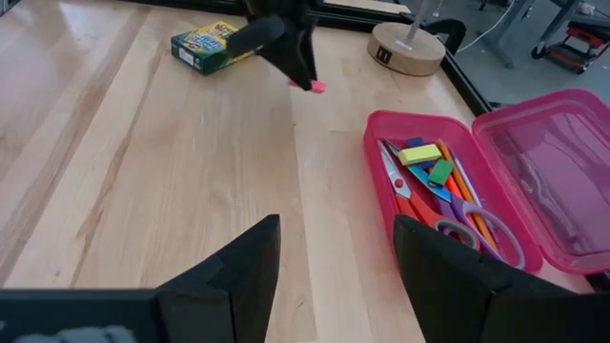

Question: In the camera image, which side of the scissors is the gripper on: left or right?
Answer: left

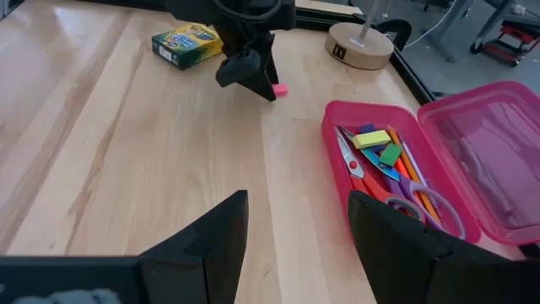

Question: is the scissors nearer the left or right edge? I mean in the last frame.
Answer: right

